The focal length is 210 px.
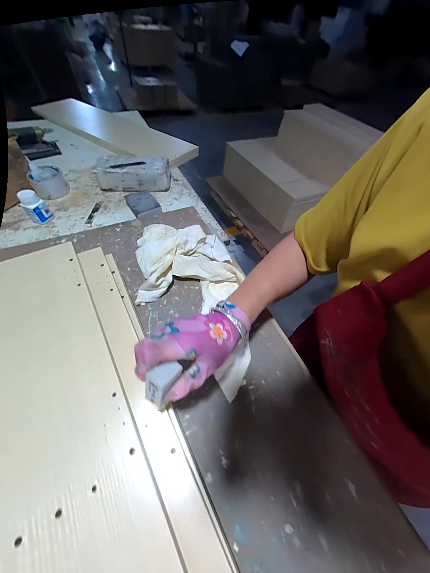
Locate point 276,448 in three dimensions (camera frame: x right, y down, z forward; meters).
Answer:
(0.083, 0.220, 0.289)

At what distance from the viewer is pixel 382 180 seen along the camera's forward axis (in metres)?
0.187

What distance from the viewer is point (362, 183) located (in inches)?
8.55

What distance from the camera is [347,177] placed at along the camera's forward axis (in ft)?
0.817

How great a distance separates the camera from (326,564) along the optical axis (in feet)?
0.760

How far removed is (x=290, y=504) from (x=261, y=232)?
165.2 centimetres

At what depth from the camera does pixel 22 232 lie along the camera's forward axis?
21.20 inches

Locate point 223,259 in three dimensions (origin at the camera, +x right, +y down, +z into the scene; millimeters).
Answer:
(17, -56, 443)

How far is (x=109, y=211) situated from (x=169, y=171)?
0.726 ft

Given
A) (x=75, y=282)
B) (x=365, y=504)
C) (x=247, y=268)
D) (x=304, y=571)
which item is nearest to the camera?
(x=304, y=571)

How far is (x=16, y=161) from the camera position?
587 mm

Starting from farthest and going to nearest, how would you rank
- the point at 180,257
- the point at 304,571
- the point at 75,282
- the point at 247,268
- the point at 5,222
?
1. the point at 247,268
2. the point at 5,222
3. the point at 180,257
4. the point at 75,282
5. the point at 304,571

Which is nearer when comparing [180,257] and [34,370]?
[34,370]

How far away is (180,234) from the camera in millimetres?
460

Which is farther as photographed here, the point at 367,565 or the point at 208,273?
the point at 208,273

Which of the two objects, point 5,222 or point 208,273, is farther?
point 5,222

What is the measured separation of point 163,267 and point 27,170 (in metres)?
0.554

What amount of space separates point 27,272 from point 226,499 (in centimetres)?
44.9

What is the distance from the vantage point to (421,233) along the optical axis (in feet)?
0.542

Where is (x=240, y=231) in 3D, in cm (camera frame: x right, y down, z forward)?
(22.1, -47.2, 184.2)

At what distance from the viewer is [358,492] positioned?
0.267m

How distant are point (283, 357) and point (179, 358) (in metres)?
0.211

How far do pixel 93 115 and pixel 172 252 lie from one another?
1134mm
